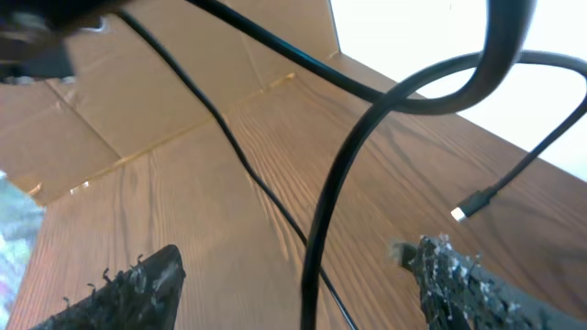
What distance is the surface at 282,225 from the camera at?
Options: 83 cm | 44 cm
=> 44 cm
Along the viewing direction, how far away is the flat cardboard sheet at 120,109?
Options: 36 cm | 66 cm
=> 66 cm
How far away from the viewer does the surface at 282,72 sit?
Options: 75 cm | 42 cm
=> 75 cm
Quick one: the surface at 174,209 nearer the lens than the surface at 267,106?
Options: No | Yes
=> Yes
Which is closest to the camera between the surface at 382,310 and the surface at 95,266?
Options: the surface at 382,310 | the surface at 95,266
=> the surface at 382,310
